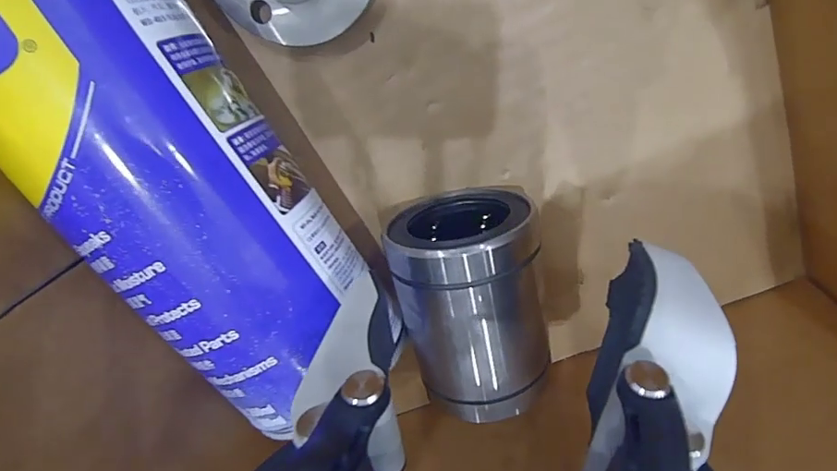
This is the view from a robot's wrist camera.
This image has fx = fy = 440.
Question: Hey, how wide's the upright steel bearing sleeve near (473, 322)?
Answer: 1.8 inches

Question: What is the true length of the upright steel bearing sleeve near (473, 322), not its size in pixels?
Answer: 3.3 inches

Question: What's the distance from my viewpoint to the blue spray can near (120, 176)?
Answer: 4.1 inches

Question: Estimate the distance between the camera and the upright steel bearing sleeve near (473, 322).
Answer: 5.5 inches

